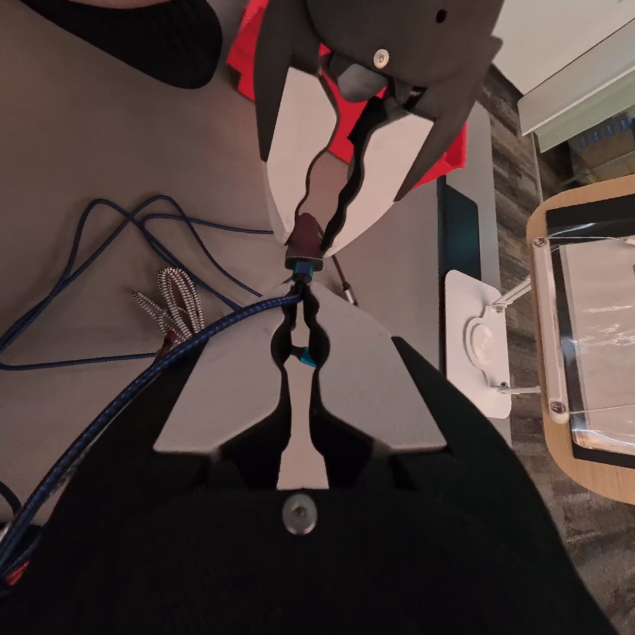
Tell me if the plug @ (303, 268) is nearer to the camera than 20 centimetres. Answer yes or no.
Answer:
Yes.
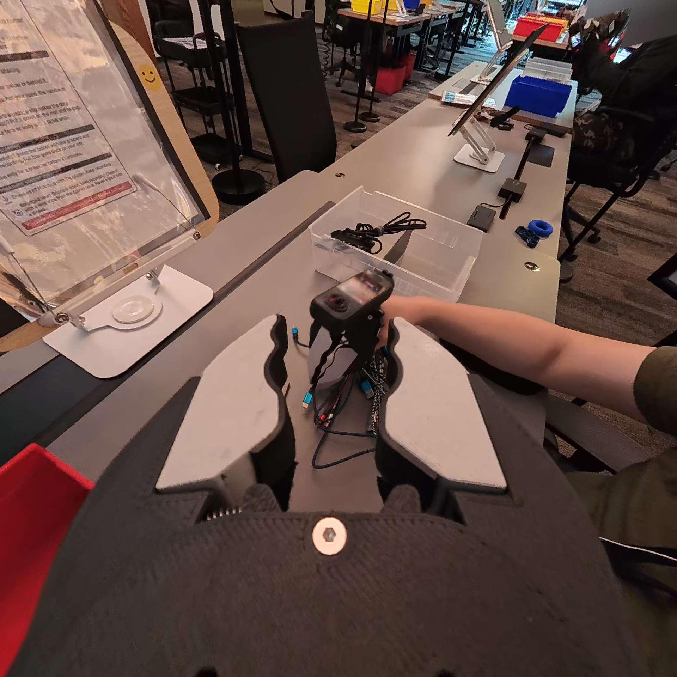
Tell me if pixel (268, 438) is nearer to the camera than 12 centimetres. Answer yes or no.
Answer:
Yes.
